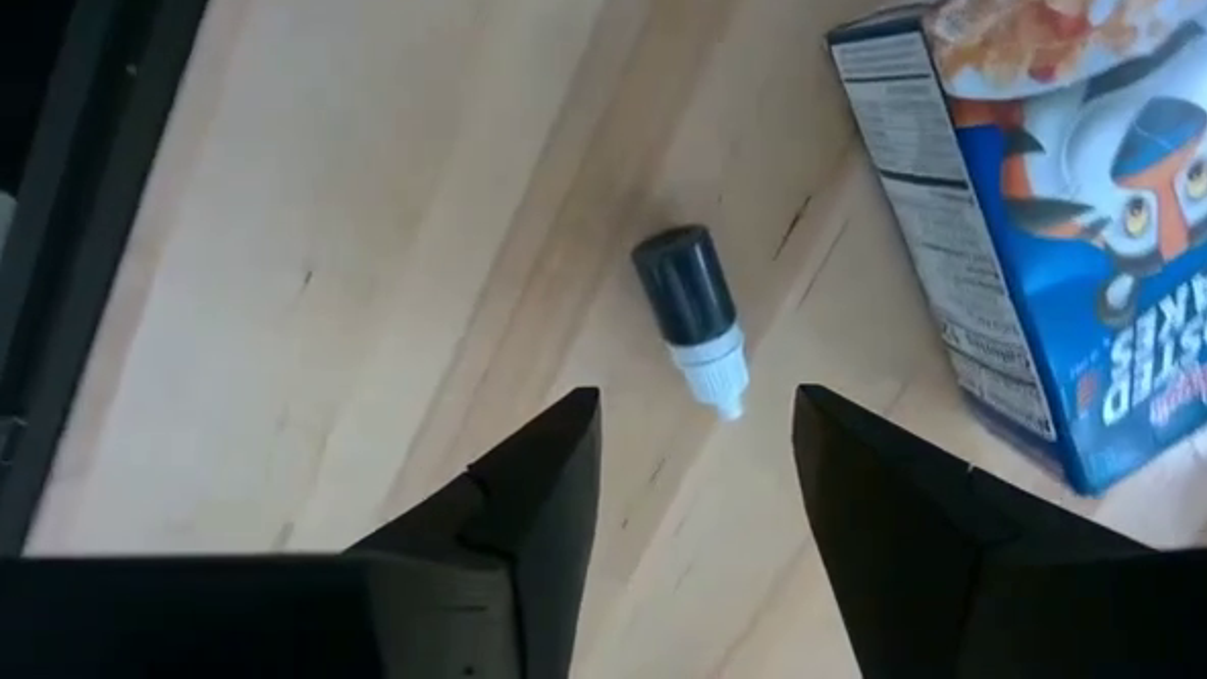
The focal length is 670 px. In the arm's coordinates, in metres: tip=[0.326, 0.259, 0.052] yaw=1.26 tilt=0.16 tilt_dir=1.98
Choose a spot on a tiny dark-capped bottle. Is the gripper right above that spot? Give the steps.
Tiny dark-capped bottle: pixel (692, 312)
Where the gripper would land: (671, 341)
Error right in the image ~ 0.005 m
Error up in the image ~ 0.007 m
Image right, in the arm's axes = (cos(yaw), sin(yaw)) = (cos(1.26), sin(1.26)) = (0.306, 0.952)
Image up, in the arm's axes = (-sin(yaw), cos(yaw)) = (-0.952, 0.306)
Move = error right * image right + error up * image up = 0.005 * (0.306, 0.952) + 0.007 * (-0.952, 0.306) = (-0.005, 0.007) m
New position = tip + move = (0.326, 0.259) + (-0.005, 0.007) = (0.321, 0.266) m
Length of the move = sqrt((-0.005)**2 + 0.007**2) = 0.009 m
Lined up (within 0.02 m)? 0.009 < 0.02, so yes
